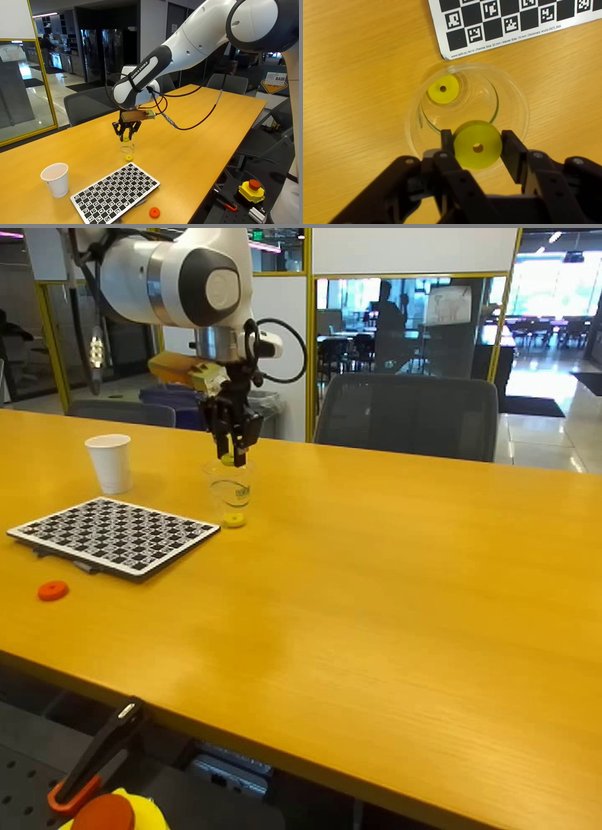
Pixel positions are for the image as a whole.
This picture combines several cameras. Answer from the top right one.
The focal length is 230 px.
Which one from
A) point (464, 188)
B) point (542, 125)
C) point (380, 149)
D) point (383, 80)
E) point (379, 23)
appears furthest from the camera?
point (542, 125)

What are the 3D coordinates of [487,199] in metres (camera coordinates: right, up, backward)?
(0.013, -0.033, -0.086)

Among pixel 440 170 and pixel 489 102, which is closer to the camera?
pixel 440 170

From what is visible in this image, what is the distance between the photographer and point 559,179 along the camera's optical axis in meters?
0.101

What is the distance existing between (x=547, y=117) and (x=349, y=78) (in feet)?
0.830

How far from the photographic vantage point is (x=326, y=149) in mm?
275

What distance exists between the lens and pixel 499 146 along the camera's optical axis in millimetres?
168

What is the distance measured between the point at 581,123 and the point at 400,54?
258 mm

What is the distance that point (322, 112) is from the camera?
0.257 meters

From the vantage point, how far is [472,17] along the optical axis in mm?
239

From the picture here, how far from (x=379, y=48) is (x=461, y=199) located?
203 mm

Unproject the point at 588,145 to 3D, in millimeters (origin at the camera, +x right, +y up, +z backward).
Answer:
(194, -48, -342)

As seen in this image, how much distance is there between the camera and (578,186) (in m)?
0.119

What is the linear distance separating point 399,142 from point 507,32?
18.2cm

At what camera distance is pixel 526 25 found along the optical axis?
0.833 ft

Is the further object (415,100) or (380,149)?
(380,149)

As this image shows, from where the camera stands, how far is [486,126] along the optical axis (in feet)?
0.538

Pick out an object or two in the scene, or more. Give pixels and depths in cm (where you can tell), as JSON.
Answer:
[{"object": "transparent cup", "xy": [525, 109]}, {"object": "yellow disc", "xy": [482, 157], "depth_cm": 16.8}]
